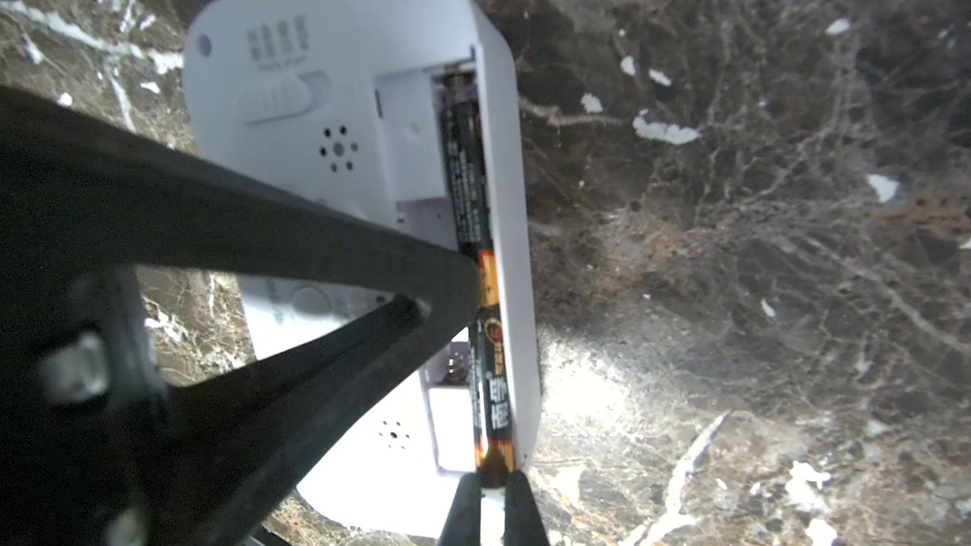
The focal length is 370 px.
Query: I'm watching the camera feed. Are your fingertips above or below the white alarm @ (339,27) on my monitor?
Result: In the picture, the fingertips are below the white alarm @ (339,27).
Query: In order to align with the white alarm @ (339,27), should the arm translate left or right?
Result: The white alarm @ (339,27)? left.
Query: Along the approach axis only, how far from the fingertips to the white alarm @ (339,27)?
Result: The white alarm @ (339,27): 0.027 m.
